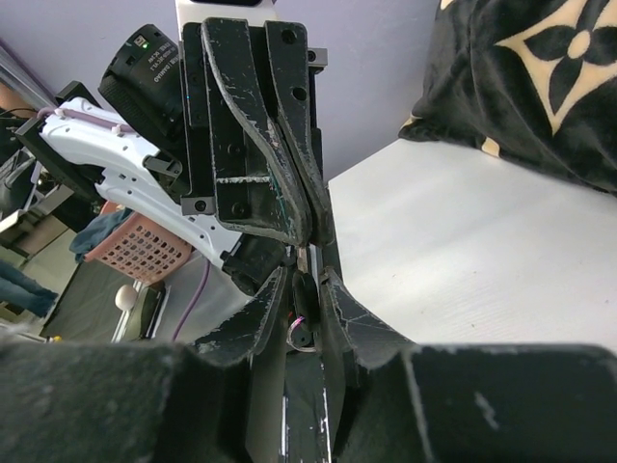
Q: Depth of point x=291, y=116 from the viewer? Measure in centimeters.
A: 16.3
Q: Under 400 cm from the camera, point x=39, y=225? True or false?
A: False.
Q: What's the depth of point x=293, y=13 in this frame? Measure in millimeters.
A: 610
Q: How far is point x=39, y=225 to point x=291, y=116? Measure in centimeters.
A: 695.4
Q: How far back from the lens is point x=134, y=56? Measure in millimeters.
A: 234
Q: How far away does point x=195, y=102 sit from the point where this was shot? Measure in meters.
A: 0.184
